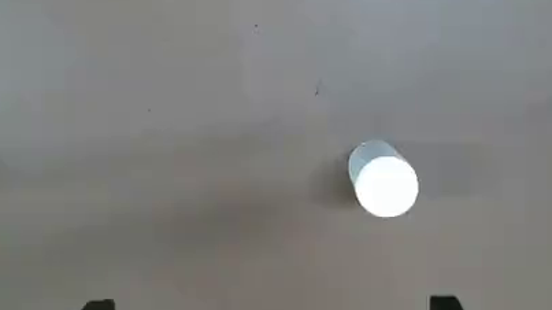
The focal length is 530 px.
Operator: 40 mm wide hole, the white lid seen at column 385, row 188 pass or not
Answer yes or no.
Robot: no
